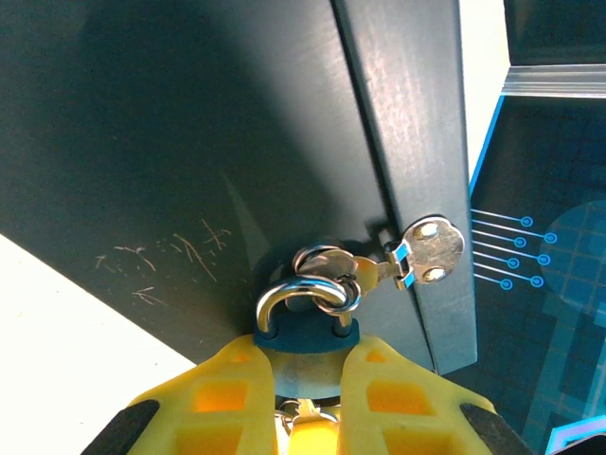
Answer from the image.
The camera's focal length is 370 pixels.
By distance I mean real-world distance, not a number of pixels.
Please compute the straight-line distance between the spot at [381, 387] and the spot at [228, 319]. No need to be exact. roughly 0.04 meters
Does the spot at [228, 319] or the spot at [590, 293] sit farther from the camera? the spot at [590, 293]
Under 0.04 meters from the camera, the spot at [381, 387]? nope
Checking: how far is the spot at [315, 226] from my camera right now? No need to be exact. roughly 0.07 meters
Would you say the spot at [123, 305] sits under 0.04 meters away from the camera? nope
